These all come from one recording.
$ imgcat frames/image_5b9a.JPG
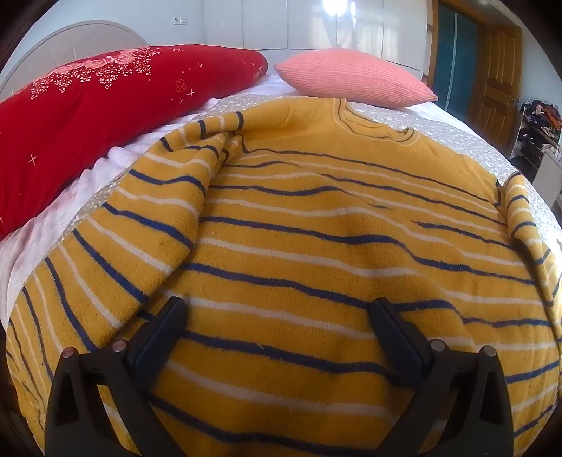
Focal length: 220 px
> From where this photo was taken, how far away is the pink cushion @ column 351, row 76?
0.394 metres
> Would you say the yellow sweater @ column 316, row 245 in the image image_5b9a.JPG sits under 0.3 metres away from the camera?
Yes
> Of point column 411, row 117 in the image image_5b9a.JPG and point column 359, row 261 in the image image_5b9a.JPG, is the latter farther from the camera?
No
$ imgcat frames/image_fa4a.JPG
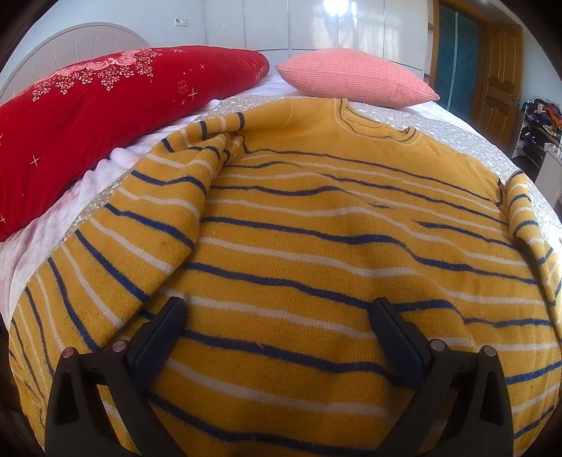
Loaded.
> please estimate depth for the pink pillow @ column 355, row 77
0.393 metres
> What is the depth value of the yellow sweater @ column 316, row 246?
0.128 metres
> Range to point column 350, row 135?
0.260 metres
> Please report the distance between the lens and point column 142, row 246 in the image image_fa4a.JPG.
0.113 metres
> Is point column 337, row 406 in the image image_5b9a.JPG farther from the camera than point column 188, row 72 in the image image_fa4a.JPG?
No
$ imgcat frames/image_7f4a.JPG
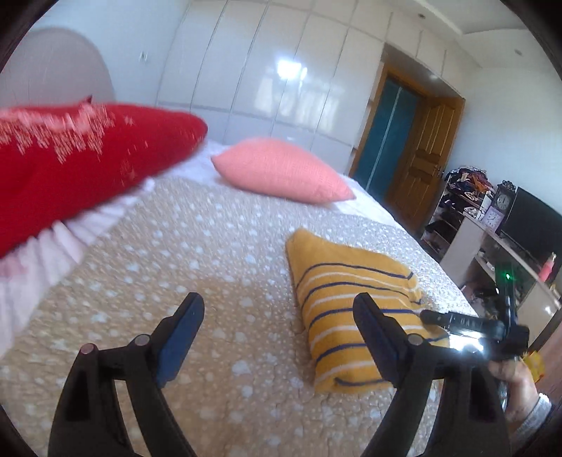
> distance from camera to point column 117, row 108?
0.355 metres
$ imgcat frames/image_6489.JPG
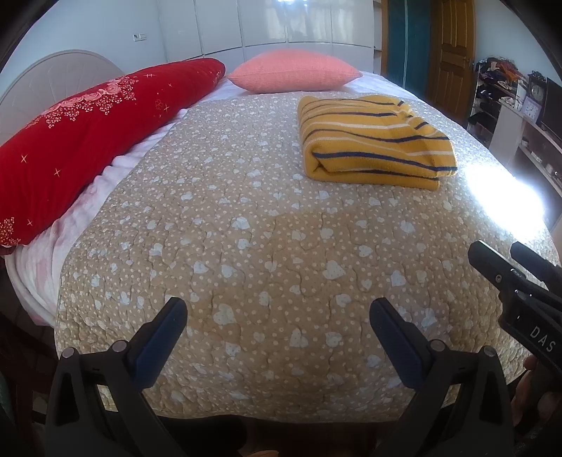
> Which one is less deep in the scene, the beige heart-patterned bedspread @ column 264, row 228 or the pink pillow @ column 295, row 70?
The beige heart-patterned bedspread
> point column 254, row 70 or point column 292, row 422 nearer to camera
Point column 292, row 422
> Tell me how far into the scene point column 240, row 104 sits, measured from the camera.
0.501 metres
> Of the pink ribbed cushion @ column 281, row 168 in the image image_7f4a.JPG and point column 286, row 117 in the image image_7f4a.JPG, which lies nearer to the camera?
The pink ribbed cushion @ column 281, row 168 in the image image_7f4a.JPG
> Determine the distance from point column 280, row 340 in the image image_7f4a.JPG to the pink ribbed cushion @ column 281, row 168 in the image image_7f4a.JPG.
0.453 metres
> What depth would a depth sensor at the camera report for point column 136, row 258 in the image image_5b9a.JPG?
0.107 metres
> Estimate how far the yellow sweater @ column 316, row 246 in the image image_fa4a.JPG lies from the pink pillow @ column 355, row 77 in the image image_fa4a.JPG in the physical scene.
0.497 metres
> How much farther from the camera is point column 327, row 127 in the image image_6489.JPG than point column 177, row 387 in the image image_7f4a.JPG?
0.083 metres
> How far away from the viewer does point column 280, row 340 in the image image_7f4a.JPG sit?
0.235 metres
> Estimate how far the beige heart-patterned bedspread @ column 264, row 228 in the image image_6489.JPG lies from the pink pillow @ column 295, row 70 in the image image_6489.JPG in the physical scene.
0.581 metres
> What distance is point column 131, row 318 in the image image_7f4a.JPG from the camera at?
0.192 metres
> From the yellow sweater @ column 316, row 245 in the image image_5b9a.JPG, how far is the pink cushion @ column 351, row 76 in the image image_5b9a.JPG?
0.494 metres
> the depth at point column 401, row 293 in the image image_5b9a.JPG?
0.096 metres
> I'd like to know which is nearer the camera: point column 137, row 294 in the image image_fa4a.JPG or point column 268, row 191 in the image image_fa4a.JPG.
Point column 137, row 294 in the image image_fa4a.JPG
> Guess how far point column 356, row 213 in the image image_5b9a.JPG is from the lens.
0.136 metres
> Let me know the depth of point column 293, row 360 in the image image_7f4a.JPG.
0.213 metres
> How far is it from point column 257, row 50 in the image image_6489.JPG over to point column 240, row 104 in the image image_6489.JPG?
1.749 metres
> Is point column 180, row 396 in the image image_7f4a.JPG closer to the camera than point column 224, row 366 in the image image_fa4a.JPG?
No
